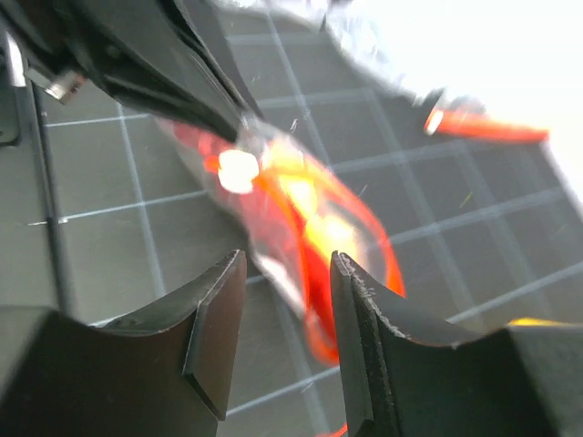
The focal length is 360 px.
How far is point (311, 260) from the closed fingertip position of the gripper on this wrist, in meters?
0.029

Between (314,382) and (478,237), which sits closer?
(314,382)

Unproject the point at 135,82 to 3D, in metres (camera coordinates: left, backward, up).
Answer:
(0.069, -0.155, 0.060)

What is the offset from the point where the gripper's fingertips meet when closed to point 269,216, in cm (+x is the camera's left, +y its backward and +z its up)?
(0.8, -1.7, 1.9)

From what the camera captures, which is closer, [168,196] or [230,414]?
[230,414]

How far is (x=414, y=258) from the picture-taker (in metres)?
0.428

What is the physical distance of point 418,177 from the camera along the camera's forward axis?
0.475m

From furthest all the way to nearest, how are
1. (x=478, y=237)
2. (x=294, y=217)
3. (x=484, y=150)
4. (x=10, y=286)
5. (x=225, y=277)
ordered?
(x=484, y=150) → (x=478, y=237) → (x=10, y=286) → (x=294, y=217) → (x=225, y=277)

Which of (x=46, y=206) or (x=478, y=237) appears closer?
(x=46, y=206)

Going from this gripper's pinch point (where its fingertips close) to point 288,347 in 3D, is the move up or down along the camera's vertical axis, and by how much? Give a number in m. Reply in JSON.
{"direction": "down", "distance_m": 0.109}

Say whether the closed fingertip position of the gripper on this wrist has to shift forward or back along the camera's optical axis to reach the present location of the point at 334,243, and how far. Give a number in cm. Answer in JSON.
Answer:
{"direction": "forward", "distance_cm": 2.4}

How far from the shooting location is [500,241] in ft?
1.563

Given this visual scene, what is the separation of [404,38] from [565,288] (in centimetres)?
42.6

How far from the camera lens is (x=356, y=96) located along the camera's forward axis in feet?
1.626

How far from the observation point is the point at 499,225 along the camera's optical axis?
487mm

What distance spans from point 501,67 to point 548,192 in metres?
0.245

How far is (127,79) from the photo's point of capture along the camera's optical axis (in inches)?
6.08

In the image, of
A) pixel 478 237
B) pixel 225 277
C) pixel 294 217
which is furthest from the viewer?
pixel 478 237

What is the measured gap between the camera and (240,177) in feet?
0.497

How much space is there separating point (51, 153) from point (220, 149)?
260 millimetres

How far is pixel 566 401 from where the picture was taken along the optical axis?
30 millimetres

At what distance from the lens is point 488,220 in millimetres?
484

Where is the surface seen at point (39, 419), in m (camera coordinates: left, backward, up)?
(0.026, -0.036, -0.020)

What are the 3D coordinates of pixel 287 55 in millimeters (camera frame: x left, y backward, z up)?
(8, -486, 222)

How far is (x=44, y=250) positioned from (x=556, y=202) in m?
0.663

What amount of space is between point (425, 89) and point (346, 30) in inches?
5.68

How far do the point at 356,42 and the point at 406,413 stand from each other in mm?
542
